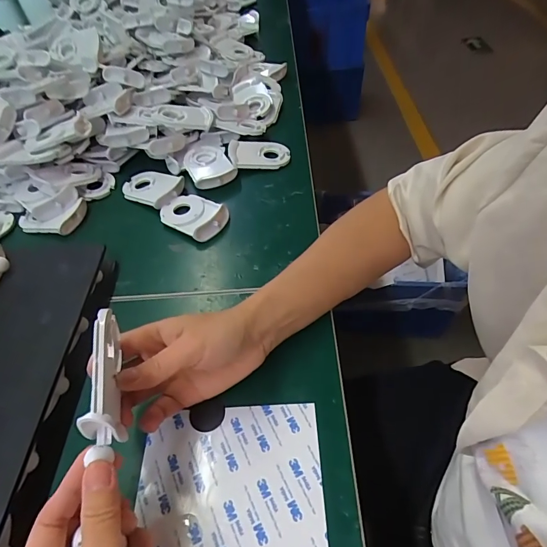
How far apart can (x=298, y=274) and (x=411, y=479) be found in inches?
11.32

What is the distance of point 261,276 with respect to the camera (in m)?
0.413

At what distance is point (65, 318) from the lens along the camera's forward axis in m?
0.356

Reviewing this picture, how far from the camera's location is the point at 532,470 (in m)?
0.230

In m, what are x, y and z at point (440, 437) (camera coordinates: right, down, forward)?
(0.200, 0.196, 0.459)

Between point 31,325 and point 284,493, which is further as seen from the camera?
point 31,325

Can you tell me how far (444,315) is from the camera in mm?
1165

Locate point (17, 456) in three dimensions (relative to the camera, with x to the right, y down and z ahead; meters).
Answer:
(-0.189, 0.135, 0.282)

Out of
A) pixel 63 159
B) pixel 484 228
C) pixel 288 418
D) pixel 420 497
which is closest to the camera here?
pixel 484 228

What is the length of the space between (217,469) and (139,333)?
11.9cm

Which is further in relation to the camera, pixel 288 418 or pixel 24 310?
pixel 24 310

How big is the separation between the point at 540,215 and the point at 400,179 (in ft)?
0.535

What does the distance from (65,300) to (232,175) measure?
0.855ft

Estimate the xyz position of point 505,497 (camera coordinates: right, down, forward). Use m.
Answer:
(0.145, 0.140, 0.240)

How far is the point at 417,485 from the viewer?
1.422 ft

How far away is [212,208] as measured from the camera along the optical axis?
18.90 inches

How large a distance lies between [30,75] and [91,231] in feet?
0.953

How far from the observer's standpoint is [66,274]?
387 mm

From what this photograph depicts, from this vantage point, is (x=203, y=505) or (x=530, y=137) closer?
(x=530, y=137)

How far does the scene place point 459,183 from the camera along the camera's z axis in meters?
0.302

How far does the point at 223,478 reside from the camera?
11.29 inches

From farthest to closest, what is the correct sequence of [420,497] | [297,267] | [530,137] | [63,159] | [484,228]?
[63,159] → [420,497] → [297,267] → [484,228] → [530,137]

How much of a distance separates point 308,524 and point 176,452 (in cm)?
11.2
